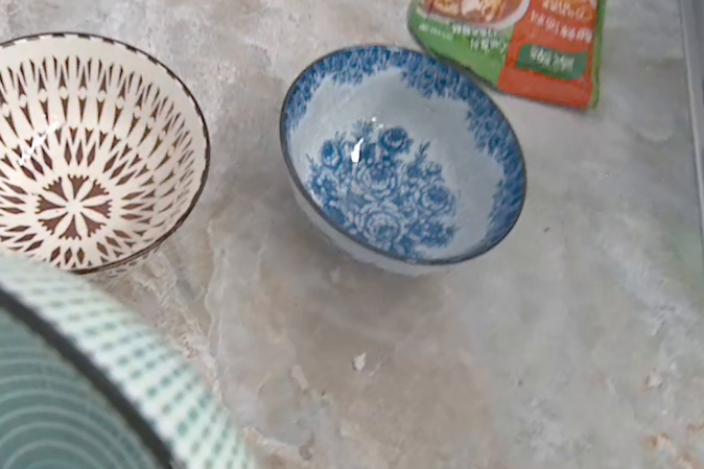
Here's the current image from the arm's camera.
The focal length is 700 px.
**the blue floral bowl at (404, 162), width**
10.9 centimeters.

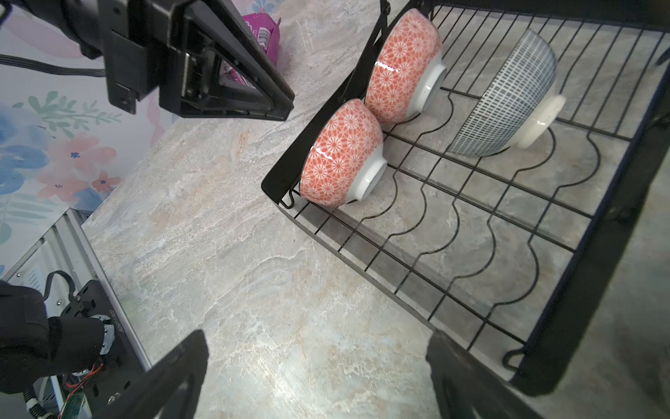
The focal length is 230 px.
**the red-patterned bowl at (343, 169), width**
7.4 centimeters.

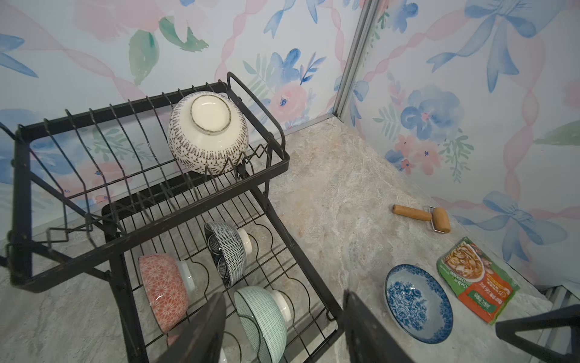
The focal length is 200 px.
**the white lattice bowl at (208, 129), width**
10.3 centimeters.

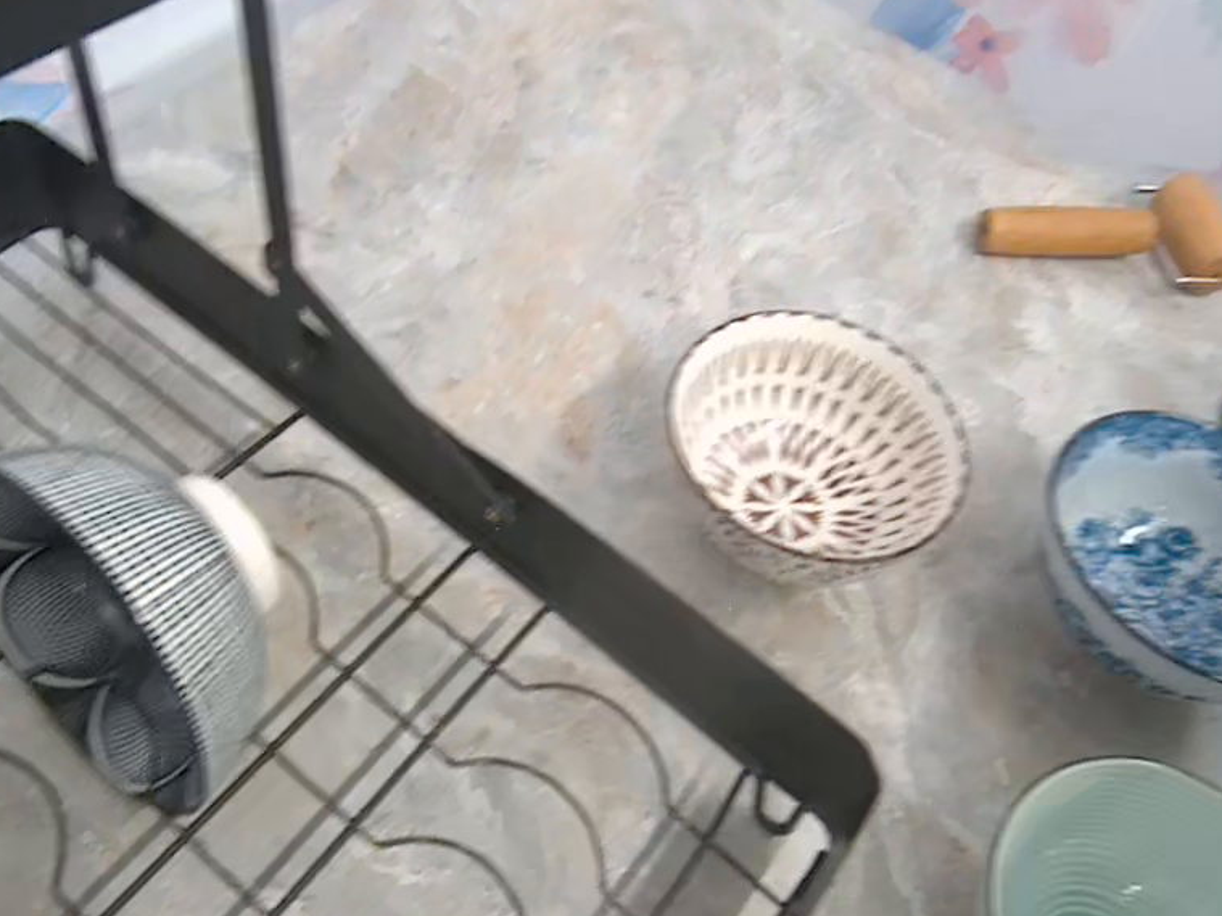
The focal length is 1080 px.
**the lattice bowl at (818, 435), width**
10.0 centimeters.

